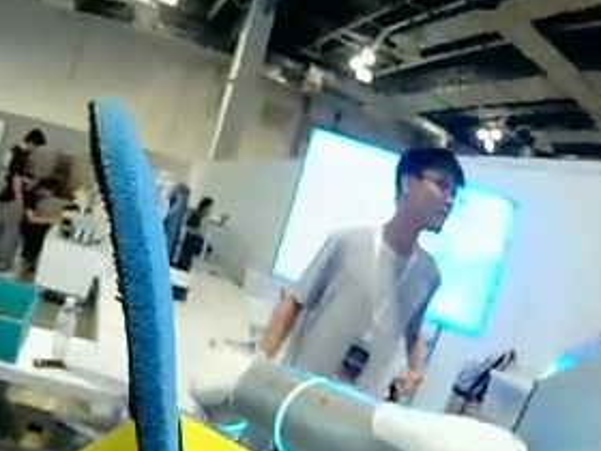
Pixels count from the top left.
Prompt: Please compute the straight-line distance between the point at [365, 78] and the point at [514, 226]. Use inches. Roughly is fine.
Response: 221 inches

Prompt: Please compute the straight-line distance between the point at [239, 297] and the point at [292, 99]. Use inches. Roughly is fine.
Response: 126 inches

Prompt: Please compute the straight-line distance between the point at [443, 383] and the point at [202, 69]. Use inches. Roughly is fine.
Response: 227 inches

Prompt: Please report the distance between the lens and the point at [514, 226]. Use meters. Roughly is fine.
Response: 1.93 meters

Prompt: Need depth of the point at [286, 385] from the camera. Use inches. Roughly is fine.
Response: 20 inches

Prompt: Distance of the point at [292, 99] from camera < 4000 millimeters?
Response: no

